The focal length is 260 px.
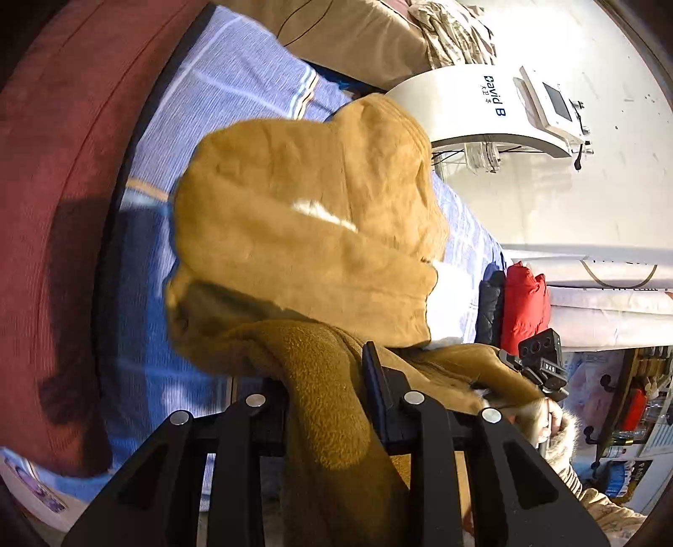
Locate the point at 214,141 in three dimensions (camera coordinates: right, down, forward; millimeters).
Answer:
(-101, -116, 174)

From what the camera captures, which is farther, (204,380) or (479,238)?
(479,238)

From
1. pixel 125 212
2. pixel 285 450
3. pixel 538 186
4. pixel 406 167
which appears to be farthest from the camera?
pixel 538 186

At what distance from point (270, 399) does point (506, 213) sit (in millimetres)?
1396

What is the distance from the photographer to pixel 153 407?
17.2 centimetres

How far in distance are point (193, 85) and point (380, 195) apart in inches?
9.60

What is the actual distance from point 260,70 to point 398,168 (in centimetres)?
21.2

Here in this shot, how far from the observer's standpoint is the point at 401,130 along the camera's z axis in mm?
284

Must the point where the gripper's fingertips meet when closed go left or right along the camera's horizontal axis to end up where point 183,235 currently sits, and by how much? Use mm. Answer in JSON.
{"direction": "left", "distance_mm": 113}

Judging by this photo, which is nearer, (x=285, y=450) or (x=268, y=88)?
(x=285, y=450)

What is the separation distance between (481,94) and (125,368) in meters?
1.159

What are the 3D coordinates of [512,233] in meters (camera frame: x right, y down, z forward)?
(0.885, -0.241, 1.071)

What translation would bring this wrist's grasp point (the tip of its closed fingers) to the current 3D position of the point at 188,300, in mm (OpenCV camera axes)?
(-115, -20, 46)

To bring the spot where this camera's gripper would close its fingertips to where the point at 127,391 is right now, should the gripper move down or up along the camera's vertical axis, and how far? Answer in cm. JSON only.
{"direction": "down", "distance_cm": 6.3}

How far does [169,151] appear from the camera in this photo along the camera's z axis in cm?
17.9

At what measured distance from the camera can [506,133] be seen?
2.118 ft

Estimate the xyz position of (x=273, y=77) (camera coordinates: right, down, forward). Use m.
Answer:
(-0.078, -0.249, 0.236)

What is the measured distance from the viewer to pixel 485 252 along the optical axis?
64.9cm

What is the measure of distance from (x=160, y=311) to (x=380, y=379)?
19.4cm

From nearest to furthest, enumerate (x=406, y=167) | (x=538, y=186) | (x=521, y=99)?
(x=406, y=167)
(x=521, y=99)
(x=538, y=186)

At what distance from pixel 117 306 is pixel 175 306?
5.9 centimetres

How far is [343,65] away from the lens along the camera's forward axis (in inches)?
34.36

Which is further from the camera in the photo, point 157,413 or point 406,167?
point 406,167

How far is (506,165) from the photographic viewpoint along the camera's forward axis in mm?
1033

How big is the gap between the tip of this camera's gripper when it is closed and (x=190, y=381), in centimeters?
16.4

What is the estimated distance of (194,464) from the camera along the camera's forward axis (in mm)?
55

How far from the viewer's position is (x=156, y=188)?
17.6cm
